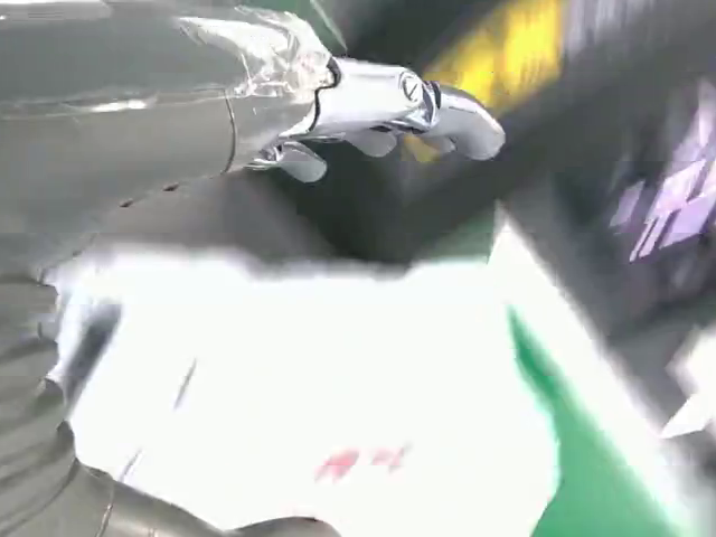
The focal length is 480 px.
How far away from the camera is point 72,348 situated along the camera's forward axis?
189 mm

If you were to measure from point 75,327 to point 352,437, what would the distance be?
0.476 feet

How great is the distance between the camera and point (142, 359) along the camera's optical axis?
0.673 feet

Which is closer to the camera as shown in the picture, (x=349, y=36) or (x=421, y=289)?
(x=349, y=36)

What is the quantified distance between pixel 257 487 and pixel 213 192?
0.524 ft

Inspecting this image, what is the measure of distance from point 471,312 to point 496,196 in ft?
0.514

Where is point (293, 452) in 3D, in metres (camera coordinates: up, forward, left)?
(-0.089, 0.232, 0.031)

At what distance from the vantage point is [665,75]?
0.216 m

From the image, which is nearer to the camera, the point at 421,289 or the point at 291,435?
the point at 291,435

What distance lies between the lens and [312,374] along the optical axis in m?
0.263

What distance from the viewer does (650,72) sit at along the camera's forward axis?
217 mm

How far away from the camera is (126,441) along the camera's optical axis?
186mm

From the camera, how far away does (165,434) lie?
196mm

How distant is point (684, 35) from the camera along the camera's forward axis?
20.5 cm

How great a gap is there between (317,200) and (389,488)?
18.4 centimetres

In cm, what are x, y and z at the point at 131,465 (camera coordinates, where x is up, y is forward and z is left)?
(-7.4, 18.2, 8.4)

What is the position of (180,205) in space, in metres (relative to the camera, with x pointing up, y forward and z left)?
(0.034, 0.259, 0.093)

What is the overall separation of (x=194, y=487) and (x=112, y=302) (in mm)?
84

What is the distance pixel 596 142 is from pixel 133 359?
9.59 inches

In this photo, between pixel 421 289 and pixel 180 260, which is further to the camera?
pixel 421 289

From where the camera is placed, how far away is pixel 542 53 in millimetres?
230
